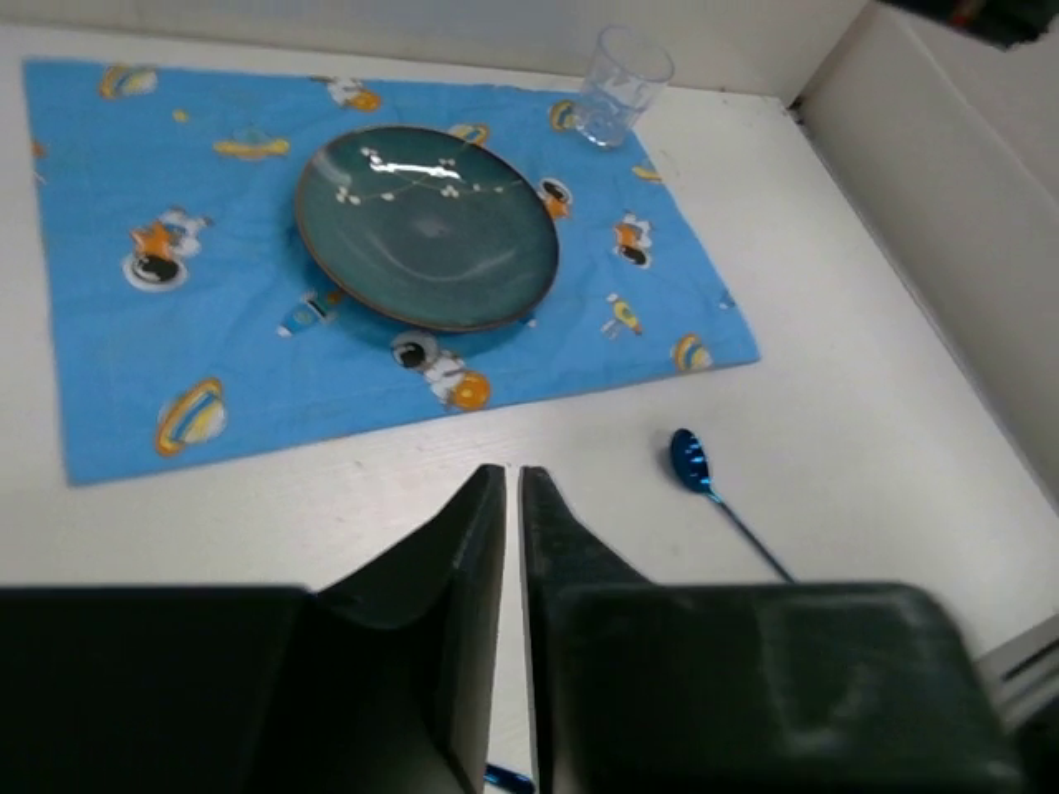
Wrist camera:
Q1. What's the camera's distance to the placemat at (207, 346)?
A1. ~429 mm.

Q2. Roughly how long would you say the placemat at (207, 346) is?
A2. ~546 mm.

